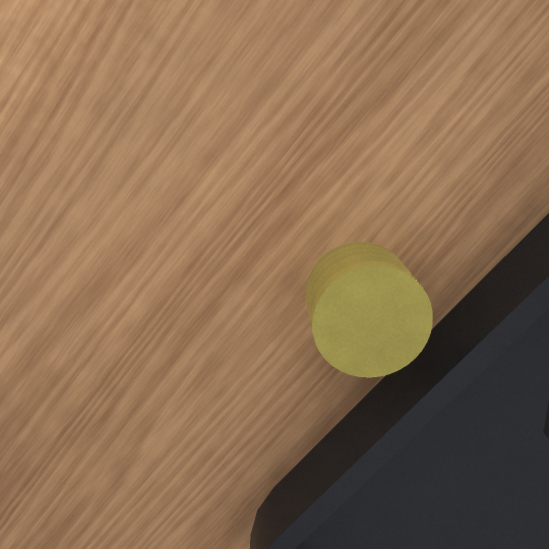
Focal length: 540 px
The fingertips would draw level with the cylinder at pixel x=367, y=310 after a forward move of 5.1 cm.
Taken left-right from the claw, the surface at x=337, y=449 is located 2.1 cm right.
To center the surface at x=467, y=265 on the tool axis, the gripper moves 6.4 cm right and 0.4 cm up.
